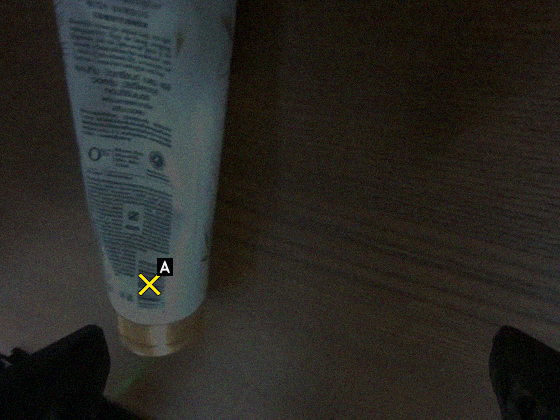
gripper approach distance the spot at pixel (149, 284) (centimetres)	7.2
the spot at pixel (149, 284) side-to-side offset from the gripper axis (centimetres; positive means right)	-6.7
